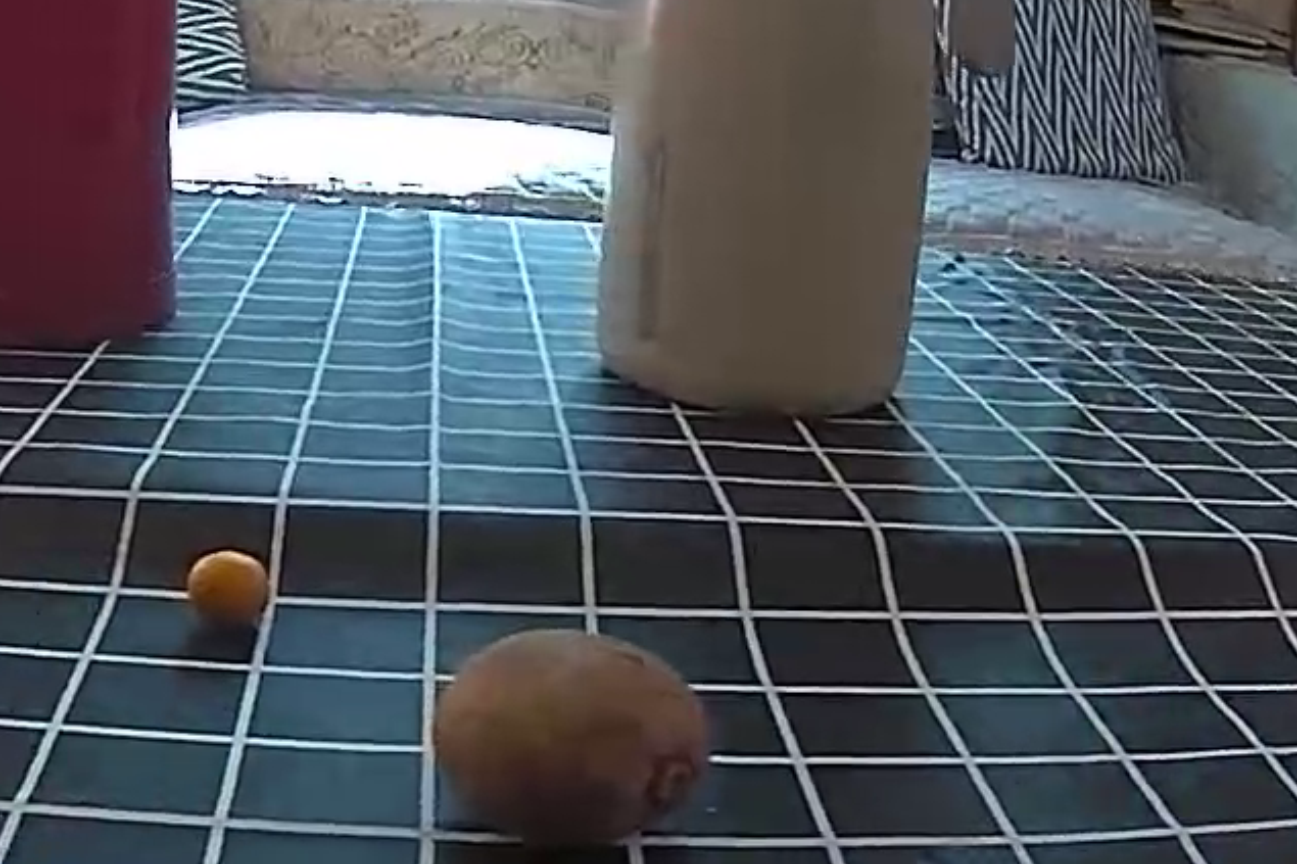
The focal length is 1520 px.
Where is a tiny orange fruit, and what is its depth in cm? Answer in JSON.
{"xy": [227, 585], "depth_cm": 41.2}
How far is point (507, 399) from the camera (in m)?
0.57
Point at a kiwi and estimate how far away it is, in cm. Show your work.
Position in the image: (572, 740)
Opposite edges: (431, 739), (707, 739)
Span in the image = 707 − 431 = 276 px
Real span ≈ 6.0 cm
Depth = focal length × real span ÷ span in the image = 1520 × 6.0 ÷ 276 = 33.0 cm
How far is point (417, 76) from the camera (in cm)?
191.1
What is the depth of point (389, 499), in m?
0.47
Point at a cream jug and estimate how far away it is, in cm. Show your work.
Position in the image: (771, 78)
Opposite edges: (627, 39), (931, 103)
Span in the image = √((931 − 627)² + (103 − 39)²) = 311 px
Real span ≈ 11.8 cm
Depth = focal length × real span ÷ span in the image = 1520 × 11.8 ÷ 311 = 57.7 cm
